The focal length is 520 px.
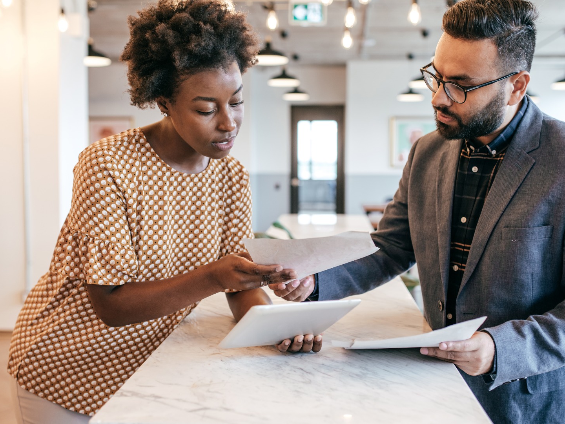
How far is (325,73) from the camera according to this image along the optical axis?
34.0 ft

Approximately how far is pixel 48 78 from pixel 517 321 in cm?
424

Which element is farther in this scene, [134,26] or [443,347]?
[134,26]

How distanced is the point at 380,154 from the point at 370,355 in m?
9.08

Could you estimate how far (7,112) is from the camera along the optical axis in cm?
433

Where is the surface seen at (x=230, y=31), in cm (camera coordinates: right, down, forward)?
(-13, -46, 134)

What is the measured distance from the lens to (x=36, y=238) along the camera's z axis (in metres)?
4.43

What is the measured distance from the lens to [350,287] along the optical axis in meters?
1.50

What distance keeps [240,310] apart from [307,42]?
7797mm

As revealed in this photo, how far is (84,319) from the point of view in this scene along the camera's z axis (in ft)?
4.16

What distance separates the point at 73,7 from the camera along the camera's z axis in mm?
4630

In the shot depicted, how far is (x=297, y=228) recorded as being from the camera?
412 centimetres

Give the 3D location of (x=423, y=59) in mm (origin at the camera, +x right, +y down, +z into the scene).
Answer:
(2626, -2835, 9638)

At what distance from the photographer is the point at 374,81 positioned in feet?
32.4

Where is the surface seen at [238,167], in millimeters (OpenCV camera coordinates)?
(-131, -134, 1560)

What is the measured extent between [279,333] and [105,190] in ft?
1.64

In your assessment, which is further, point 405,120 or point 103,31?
point 405,120

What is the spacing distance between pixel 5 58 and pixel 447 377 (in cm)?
445

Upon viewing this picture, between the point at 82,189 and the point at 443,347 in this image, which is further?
the point at 82,189

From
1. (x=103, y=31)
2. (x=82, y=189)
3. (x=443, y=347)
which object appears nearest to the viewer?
(x=443, y=347)

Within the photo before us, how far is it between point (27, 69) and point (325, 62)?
675 cm

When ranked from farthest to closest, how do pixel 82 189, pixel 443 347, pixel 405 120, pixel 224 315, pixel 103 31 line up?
pixel 405 120 → pixel 103 31 → pixel 224 315 → pixel 82 189 → pixel 443 347

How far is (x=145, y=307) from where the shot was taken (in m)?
1.17
